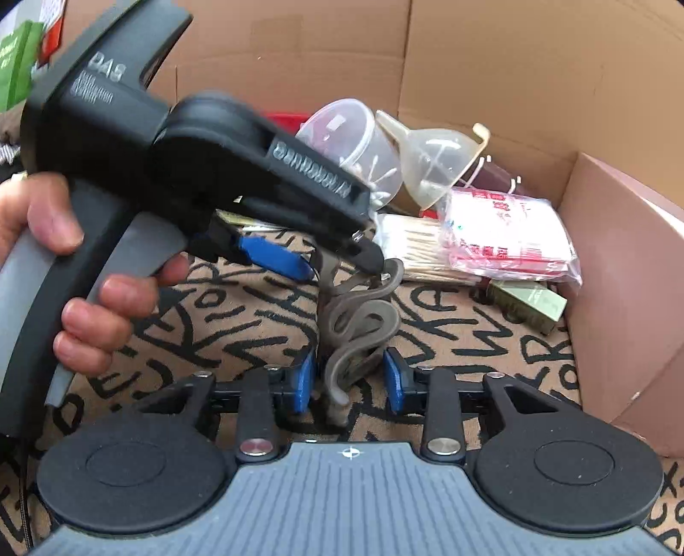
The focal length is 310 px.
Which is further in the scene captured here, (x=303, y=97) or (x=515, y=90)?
(x=303, y=97)

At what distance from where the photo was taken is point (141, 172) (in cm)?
9.0

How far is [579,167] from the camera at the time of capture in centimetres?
25.0

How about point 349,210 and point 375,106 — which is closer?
point 349,210

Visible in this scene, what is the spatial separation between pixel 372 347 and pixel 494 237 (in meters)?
0.137

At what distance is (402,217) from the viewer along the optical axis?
275 mm

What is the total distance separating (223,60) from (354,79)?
191 millimetres

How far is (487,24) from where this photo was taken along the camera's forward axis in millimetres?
226

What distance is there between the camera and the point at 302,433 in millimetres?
133

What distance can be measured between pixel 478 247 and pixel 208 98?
19.5 centimetres

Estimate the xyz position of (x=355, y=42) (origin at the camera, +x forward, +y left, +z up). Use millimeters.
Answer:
(287, -6, 262)

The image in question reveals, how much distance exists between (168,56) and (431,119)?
1.342 ft

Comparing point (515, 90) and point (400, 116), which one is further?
point (400, 116)

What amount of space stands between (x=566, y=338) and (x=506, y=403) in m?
0.183

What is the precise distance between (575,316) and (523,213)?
0.091 meters

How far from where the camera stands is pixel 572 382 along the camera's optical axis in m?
0.167

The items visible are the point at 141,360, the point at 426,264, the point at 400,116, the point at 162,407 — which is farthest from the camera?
the point at 400,116

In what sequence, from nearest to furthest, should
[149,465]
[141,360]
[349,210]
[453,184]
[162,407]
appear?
[149,465] → [162,407] → [349,210] → [141,360] → [453,184]

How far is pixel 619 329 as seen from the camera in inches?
5.36

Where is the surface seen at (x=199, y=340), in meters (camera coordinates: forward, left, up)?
(0.172, 0.090, -0.037)

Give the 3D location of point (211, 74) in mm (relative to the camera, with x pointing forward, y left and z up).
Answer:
(350, 194, 282)

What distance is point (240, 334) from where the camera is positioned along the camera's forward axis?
181mm

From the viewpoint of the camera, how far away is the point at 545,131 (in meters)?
0.264
